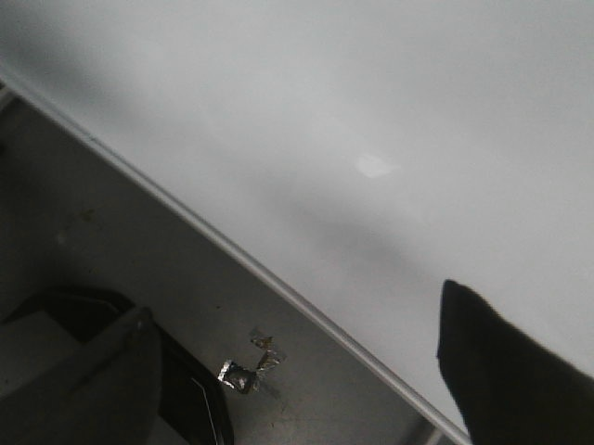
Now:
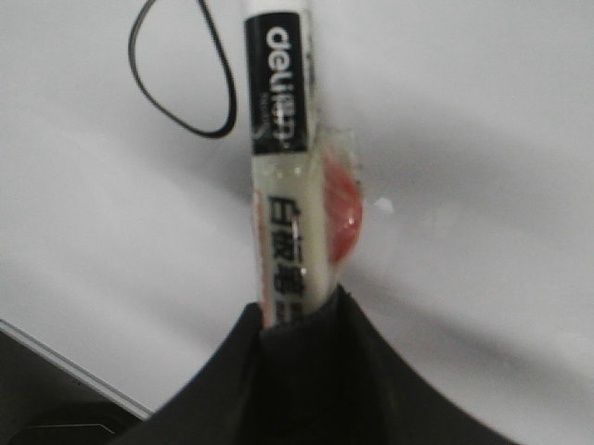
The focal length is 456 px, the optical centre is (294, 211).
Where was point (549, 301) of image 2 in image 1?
[511, 84]
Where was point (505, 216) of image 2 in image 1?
[498, 24]
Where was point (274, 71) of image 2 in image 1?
out of view
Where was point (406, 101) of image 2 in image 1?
out of view
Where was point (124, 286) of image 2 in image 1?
[229, 96]
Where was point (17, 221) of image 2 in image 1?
[161, 38]
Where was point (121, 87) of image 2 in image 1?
out of view
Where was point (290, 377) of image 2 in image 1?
on the gripper
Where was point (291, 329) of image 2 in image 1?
on the gripper
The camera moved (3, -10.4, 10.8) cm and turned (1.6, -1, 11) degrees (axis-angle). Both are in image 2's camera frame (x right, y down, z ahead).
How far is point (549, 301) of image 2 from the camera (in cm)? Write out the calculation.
Same point in image 1: (511, 84)
Lens distortion: small
Corrected for the turn = (511, 84) rotated by (-1.6, 1, -11) degrees = (492, 57)
Disparity in y = 57 − 301 = -244 px
Pixels from centre = 57 − 211 = -154 px
Depth = (focal length × move down − pixels from centre × move ahead) ÷ disparity = (456 × (-10.4) − (-154) × 10.8) ÷ (-244) = (-4742.4 − (-1663.2)) ÷ (-244) = -3079.2 ÷ (-244) = 12.6 cm
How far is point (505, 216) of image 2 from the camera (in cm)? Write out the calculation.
Same point in image 1: (498, 24)
Lens distortion: small
Corrected for the turn = (498, 24) rotated by (-1.6, 1, -11) degrees = (467, 1)
Disparity in y = 1 − 216 = -215 px
Pixels from centre = 1 − 211 = -210 px
Depth = (focal length × move down − pixels from centre × move ahead) ÷ disparity = (456 × (-10.4) − (-210) × 10.8) ÷ (-215) = (-4742.4 − (-2268)) ÷ (-215) = -2474.4 ÷ (-215) = 11.5 cm
